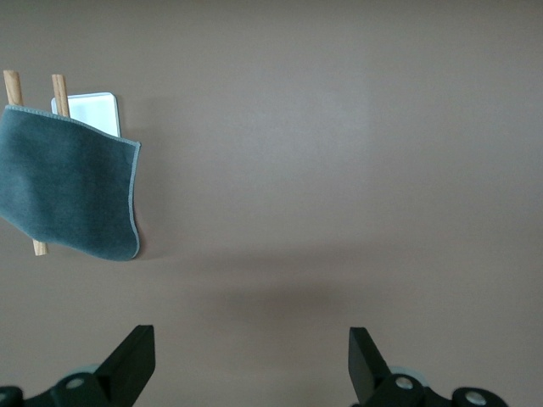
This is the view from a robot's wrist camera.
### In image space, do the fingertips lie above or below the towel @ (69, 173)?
Below

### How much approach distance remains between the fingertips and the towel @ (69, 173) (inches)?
~11.7 in

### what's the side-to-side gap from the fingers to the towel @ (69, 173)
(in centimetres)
Left by 27.5 cm

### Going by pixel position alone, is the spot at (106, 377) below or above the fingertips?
Below

